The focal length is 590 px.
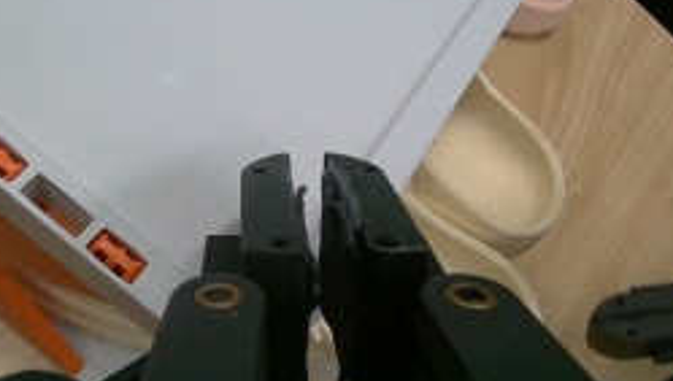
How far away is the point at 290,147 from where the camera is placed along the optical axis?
0.354 ft

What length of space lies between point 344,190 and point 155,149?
0.032 metres

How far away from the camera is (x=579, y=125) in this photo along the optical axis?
43.7 cm

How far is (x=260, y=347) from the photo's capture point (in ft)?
0.210

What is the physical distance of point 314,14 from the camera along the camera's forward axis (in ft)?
0.461

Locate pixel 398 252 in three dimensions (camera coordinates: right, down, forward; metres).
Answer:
(0.008, 0.008, 0.079)

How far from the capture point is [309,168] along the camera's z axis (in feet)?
0.353

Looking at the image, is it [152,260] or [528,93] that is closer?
[152,260]

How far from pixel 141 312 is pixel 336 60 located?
0.076 m

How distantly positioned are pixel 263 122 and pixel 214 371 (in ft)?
0.188

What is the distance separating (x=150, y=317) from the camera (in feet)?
0.276

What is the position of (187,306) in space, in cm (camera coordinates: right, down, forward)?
(-1.8, 1.4, 6.9)

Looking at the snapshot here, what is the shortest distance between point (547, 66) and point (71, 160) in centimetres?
41.5

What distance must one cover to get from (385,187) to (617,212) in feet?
1.210

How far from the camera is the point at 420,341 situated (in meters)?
0.076

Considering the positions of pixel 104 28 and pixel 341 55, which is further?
pixel 341 55

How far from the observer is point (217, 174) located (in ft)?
0.320

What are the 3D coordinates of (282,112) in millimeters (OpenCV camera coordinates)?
(-11, -15, 112)

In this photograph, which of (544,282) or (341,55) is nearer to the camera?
(341,55)

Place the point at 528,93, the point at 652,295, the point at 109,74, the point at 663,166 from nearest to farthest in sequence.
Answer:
the point at 109,74 < the point at 652,295 < the point at 528,93 < the point at 663,166

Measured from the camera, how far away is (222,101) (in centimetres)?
11.0

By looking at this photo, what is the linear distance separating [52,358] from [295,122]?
6.71 inches

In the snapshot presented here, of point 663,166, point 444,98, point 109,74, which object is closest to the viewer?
point 109,74
